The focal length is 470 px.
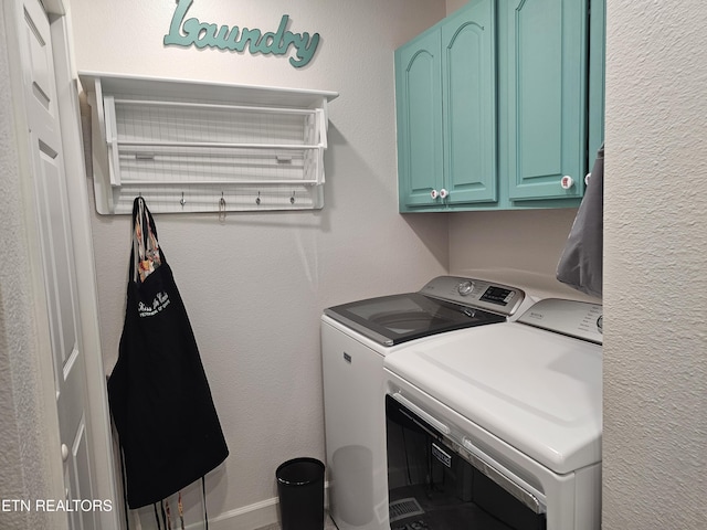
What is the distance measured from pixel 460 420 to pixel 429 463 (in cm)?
27

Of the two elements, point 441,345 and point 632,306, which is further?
point 441,345

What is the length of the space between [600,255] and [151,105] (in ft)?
5.31

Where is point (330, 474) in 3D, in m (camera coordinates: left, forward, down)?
(0.11, 2.18, 0.97)

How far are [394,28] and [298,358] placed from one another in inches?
63.1

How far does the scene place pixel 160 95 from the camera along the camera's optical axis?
1.83 meters

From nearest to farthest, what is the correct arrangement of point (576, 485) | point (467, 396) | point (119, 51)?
point (576, 485) → point (467, 396) → point (119, 51)

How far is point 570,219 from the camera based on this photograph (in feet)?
5.82

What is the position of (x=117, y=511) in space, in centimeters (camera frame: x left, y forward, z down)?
(88, 175, 92)

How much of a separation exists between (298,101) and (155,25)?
0.61 metres

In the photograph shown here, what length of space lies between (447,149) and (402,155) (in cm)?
36

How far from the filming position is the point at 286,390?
2174 mm

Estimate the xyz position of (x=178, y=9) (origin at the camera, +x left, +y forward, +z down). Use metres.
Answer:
(0.68, 1.81, -0.99)

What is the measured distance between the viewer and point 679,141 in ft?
2.24

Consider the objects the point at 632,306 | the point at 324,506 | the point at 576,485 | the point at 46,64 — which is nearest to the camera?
the point at 632,306

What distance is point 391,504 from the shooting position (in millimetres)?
1589

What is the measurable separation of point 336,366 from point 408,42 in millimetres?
1475

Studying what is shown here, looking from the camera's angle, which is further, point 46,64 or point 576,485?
point 46,64

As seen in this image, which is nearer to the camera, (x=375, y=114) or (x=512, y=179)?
(x=512, y=179)

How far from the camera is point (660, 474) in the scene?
748mm

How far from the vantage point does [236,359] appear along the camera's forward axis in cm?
206

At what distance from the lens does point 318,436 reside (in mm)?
2262

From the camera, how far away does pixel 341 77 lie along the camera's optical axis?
2.13m
